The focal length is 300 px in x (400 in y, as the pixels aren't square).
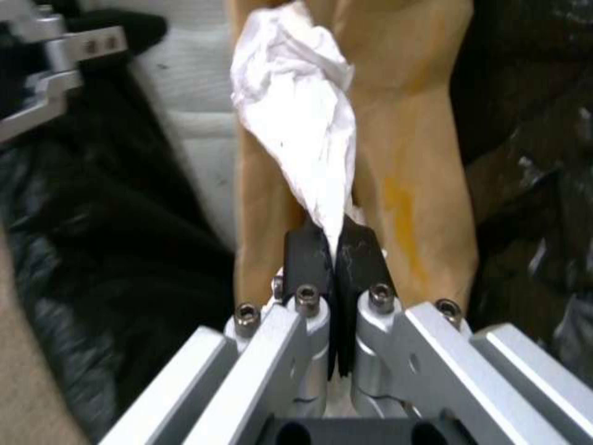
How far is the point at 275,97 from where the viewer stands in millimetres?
123

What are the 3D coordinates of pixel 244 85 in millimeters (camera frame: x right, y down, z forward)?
(-20, -43, 125)

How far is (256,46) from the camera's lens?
124mm

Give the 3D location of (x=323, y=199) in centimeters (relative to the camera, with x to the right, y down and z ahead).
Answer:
(1.2, -0.6, 11.6)

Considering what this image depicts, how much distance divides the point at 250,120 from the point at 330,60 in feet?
0.124

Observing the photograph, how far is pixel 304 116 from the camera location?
0.393ft

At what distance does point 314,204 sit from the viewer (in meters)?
0.116

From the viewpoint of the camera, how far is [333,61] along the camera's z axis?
123 mm

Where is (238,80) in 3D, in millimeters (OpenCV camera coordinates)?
(-23, -45, 127)

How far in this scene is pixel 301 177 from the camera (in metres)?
0.117

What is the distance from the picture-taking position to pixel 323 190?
11.6 centimetres

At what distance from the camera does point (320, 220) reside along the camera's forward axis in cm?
11.6

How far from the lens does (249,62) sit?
0.124 meters
